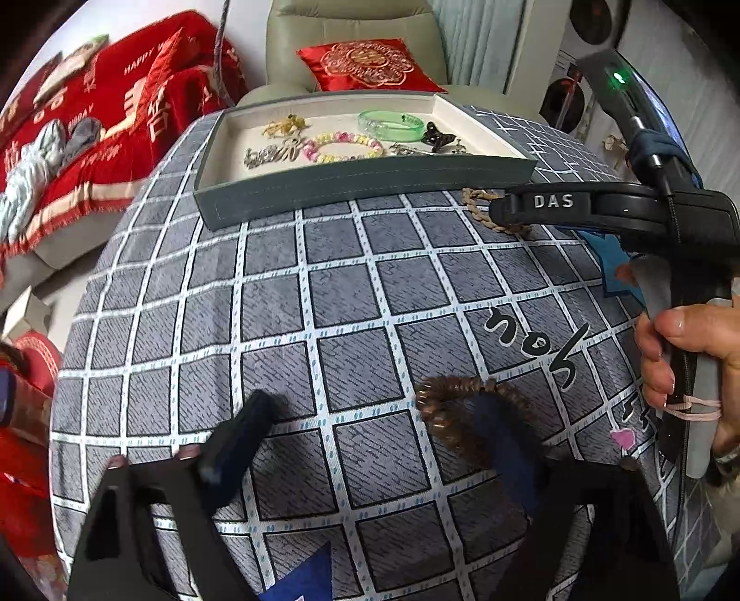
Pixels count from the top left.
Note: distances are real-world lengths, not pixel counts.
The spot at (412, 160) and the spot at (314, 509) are 212 mm apart.
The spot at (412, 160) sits 179 mm from the camera.
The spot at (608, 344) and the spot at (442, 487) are 148 mm apart.
